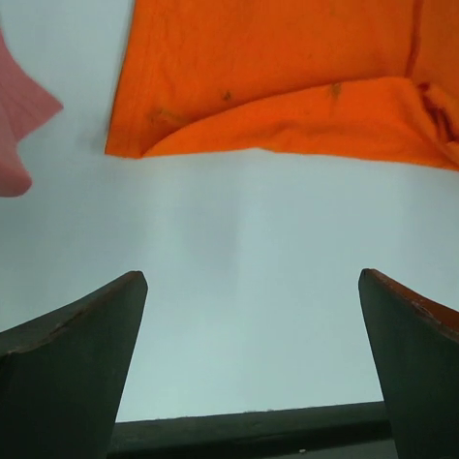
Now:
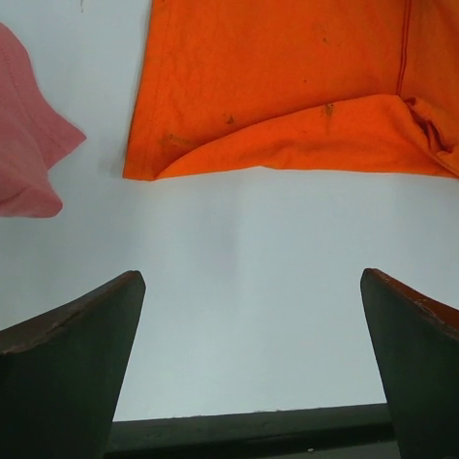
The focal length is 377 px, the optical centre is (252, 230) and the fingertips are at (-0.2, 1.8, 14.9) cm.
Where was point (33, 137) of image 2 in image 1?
out of view
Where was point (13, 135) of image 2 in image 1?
out of view
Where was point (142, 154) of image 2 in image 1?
[128, 128]
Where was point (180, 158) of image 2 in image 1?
[170, 135]
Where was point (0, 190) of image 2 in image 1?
out of view
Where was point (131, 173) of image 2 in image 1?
[114, 149]
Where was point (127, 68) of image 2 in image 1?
[112, 27]
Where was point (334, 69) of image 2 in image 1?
[342, 44]
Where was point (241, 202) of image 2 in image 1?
[237, 188]
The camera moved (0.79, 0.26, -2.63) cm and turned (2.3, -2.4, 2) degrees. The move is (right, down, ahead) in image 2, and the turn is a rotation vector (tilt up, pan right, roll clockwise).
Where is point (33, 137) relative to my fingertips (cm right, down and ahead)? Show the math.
Match in image 1: out of view, so can't triangulate
Depth by eye ≈ 24.3 cm
Right of the camera ≈ -14.3 cm
Down from the camera ≈ -6.0 cm
From the fingertips = (right, down, depth) - fingertips = (-14.3, -6.0, 24.3) - (-0.2, 1.8, 14.9) = (-14.1, -7.8, 9.4) cm
Between the fingers? no
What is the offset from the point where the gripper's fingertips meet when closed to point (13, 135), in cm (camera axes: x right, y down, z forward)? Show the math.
Match in image 1: out of view, so can't triangulate
Depth by eye ≈ 21.5 cm
Right of the camera ≈ -13.8 cm
Down from the camera ≈ -5.5 cm
From the fingertips = (right, down, depth) - fingertips = (-13.8, -5.5, 21.5) - (-0.2, 1.8, 14.9) = (-13.6, -7.3, 6.6) cm
Between the fingers? no
